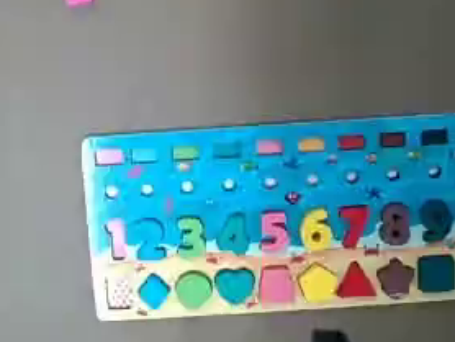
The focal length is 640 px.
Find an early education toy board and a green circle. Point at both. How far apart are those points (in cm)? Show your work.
Early education toy board: at (405, 208), depth ~ 59.6 cm
Green circle: at (193, 288), depth ~ 60.6 cm
Offset across the image ~ 21.3 cm
Depth offset = 60.6 - 59.6 = 1.0 cm
Straight-line distance = sqrt(offset across the image**2 + depth offset**2) = sqrt(21.3**2 + 1.0**2) = 21.3 cm
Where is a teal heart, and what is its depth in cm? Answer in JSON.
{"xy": [234, 285], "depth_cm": 60.5}
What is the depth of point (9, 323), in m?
0.62
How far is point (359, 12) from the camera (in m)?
0.57
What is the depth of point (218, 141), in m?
0.59
